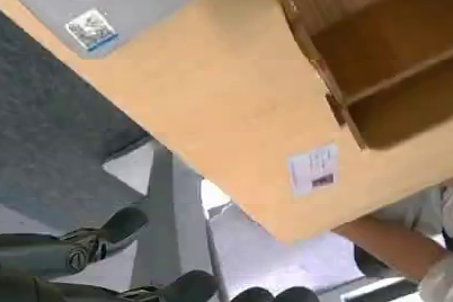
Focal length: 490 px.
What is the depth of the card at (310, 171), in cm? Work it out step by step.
Real size ≈ 5.4 cm
Edges: (289, 178), (335, 163)
Size in the image = √((335 − 289)² + (178 − 163)²) = 48 px
Distance from the camera = focal length × real size / size in the image = 490 × 5.4 / 48 = 55.1 cm
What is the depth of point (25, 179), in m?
1.563
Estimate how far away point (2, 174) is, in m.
1.516
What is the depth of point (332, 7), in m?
0.261
